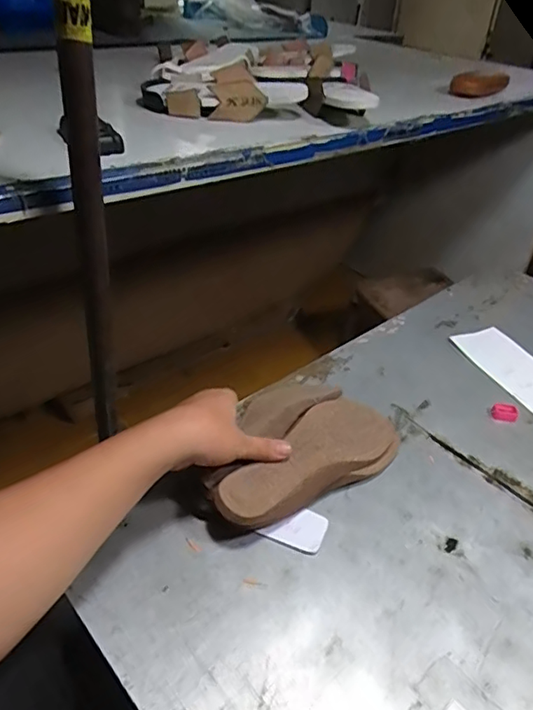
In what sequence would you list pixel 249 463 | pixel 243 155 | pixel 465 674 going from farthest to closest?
pixel 243 155
pixel 249 463
pixel 465 674

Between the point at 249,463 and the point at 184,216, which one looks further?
the point at 184,216

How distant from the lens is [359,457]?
62.5 cm

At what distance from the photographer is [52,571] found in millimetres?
400

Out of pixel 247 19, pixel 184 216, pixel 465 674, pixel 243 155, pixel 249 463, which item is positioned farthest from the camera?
pixel 247 19

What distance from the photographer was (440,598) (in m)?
0.529

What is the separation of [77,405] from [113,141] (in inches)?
33.63

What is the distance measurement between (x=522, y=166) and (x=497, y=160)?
71mm

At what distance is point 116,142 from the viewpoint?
0.617m

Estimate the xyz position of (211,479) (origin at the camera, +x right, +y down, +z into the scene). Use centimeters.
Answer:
(-5.8, 13.1, 56.8)

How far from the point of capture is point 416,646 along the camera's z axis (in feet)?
1.609

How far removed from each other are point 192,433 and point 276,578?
0.171 meters

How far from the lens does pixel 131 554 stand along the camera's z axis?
1.784 ft

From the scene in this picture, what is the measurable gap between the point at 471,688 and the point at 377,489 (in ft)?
0.710

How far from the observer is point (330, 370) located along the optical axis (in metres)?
0.809

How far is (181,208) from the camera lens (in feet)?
3.825

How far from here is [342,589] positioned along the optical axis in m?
0.529

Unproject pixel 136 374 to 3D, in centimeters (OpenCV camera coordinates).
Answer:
(-34.9, 5.2, 145.3)

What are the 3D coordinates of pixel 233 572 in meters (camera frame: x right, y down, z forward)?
(-0.033, 0.215, 0.533)

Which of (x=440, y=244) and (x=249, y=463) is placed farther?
(x=440, y=244)

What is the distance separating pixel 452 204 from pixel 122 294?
1042 millimetres

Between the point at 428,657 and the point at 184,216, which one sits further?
the point at 184,216

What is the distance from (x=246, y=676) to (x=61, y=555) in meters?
0.192
